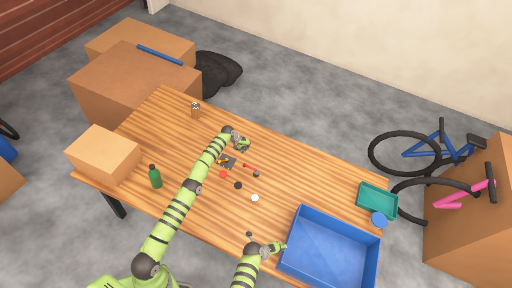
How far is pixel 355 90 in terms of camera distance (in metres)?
3.732

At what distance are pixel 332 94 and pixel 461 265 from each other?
2250 millimetres

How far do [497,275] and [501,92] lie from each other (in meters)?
2.392

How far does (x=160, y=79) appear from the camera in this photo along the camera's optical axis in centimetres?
247.3

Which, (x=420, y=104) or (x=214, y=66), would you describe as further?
(x=420, y=104)

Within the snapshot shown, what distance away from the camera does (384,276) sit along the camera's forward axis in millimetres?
2317

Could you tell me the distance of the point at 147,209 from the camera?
62.59 inches

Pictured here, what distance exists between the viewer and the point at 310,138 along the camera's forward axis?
3107 millimetres

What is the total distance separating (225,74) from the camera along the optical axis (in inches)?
125.64

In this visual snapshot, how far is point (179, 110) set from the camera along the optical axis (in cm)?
206.7

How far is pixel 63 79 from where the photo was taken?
310.0 centimetres

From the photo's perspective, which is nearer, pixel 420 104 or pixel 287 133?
pixel 287 133

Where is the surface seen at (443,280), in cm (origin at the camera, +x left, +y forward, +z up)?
(-162.4, 236.8, -118.2)

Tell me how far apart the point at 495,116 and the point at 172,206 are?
4.332 meters

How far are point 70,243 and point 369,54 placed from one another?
3.908 metres

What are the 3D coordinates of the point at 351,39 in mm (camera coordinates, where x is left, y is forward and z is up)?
(-1275, 3650, 1395)

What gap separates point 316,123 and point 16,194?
296.6 cm

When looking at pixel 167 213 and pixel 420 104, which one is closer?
pixel 167 213

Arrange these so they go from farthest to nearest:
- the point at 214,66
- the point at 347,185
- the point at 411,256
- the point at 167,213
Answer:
the point at 214,66, the point at 411,256, the point at 347,185, the point at 167,213

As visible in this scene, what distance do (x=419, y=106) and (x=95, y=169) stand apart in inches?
152.45

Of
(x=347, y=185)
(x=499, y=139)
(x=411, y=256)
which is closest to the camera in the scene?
(x=347, y=185)

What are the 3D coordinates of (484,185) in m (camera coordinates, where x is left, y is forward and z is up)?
(-1.675, 2.005, -0.304)

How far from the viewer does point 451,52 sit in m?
3.296
